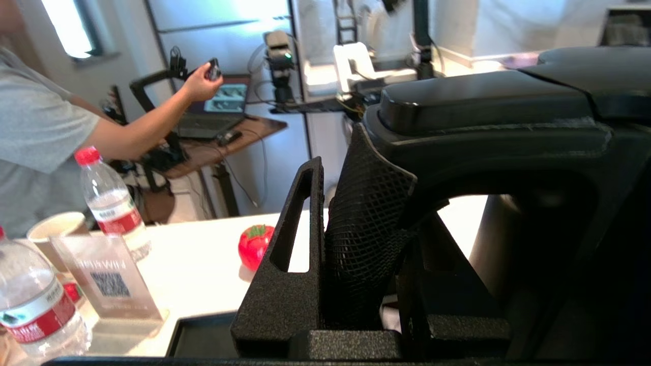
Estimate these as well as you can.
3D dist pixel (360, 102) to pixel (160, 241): 99 cm.
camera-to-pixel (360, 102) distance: 137 cm.
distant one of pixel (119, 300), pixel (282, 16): Pixel (282, 16).
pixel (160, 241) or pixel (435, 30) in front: Pixel (160, 241).
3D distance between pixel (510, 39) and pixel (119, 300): 175 cm.
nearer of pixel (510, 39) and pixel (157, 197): Pixel (157, 197).
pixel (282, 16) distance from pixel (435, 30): 89 cm.
